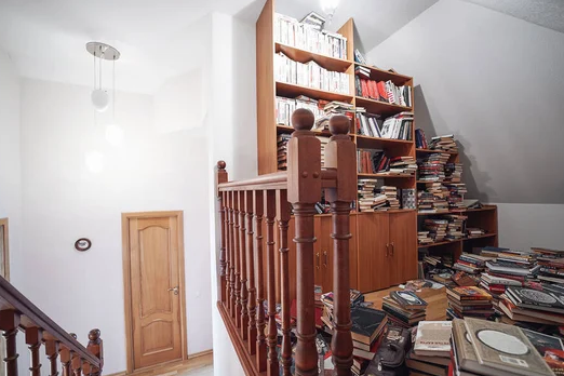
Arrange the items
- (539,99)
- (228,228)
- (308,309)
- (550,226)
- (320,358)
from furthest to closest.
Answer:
(550,226) → (539,99) → (228,228) → (320,358) → (308,309)

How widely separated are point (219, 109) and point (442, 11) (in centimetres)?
213

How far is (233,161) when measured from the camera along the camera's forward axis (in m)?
2.12

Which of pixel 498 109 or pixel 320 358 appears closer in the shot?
pixel 320 358

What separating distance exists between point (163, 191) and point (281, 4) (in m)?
2.86

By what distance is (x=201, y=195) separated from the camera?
3987 mm

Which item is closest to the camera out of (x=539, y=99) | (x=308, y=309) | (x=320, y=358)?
(x=308, y=309)

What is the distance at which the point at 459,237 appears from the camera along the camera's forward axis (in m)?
3.02

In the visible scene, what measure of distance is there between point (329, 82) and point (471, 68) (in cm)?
145

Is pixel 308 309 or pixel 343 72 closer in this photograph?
pixel 308 309

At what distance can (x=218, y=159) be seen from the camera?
6.80 feet

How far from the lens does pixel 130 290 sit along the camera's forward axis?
3.54m

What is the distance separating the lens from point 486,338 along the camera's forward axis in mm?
646

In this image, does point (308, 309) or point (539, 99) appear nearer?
point (308, 309)

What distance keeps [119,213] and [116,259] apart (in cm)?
64

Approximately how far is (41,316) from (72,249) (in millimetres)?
2748

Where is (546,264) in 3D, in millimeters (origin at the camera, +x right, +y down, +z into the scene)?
(1944, 561, 1738)

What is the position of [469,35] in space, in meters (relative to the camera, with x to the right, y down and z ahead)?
(1.67, -1.36, 2.19)

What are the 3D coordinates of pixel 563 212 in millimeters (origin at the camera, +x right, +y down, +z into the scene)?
(3319, 288, 2797)

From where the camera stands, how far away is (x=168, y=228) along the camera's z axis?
3.83 m

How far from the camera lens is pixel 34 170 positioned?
3097mm

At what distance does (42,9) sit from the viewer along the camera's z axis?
1.99 metres

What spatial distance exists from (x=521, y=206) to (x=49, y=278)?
19.9ft
